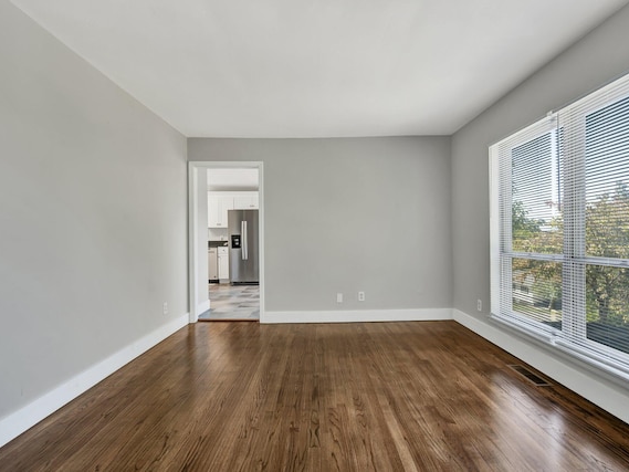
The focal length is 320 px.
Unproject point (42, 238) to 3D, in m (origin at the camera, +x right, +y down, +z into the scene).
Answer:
(-1.72, 0.01, 2.09)

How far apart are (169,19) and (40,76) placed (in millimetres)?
921

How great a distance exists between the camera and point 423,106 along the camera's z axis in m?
3.37

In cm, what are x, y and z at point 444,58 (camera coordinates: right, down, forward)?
(99, -134, 242)

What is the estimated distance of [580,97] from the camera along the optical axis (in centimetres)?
218

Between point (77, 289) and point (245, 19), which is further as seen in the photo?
point (77, 289)

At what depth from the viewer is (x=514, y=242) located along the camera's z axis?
10.4 feet

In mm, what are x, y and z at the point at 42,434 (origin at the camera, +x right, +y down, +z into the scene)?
(-1579, 1157, 1919)

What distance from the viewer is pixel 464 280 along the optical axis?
405cm

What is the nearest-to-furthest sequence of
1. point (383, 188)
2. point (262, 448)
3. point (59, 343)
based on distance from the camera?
1. point (262, 448)
2. point (59, 343)
3. point (383, 188)

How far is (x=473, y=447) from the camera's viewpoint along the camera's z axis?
1.72m

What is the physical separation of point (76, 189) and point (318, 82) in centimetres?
207

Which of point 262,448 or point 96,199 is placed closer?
point 262,448

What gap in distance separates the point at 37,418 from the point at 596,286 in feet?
12.1

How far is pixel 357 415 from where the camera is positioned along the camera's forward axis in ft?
6.74

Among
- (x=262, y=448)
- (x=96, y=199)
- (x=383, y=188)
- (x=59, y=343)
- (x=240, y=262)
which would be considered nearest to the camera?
(x=262, y=448)

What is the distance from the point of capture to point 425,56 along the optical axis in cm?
241

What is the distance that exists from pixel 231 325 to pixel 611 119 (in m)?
4.24

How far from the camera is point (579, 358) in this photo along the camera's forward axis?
7.23 ft

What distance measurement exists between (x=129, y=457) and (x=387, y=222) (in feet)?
11.8

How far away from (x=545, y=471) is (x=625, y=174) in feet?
5.71

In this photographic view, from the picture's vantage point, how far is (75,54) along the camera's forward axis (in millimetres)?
2396

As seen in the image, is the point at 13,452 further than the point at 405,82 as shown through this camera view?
No
